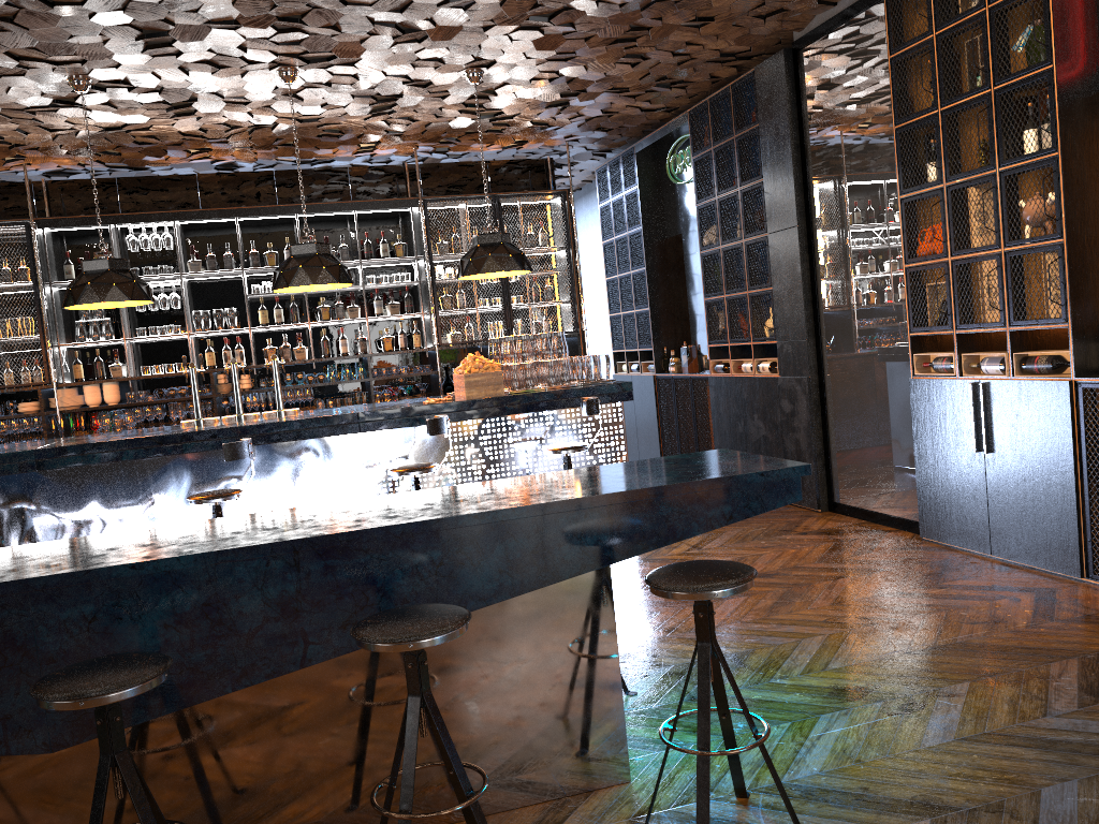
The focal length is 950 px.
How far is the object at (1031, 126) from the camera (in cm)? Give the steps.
Edge pixels: (1029, 102), (1032, 153)
Physical size: about 27.4 cm
Size in the image = sqrt((1032 - 1029)^2 + (153 - 102)^2) = 51 px
Depth = focal length * physical size / size in the image = 950 * 27.4 / 51 = 510.4 cm
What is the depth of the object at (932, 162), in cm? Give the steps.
Edge pixels: (930, 138), (932, 182)
Physical size: about 26.9 cm
Size in the image = sqrt((932 - 930)^2 + (182 - 138)^2) = 44 px
Depth = focal length * physical size / size in the image = 950 * 26.9 / 44 = 580.8 cm
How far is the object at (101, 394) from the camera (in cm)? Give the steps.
Edge pixels: (83, 396), (120, 392)
Physical size: about 34.7 cm
Size in the image = sqrt((120 - 83)^2 + (396 - 392)^2) = 37 px
Depth = focal length * physical size / size in the image = 950 * 34.7 / 37 = 890.9 cm
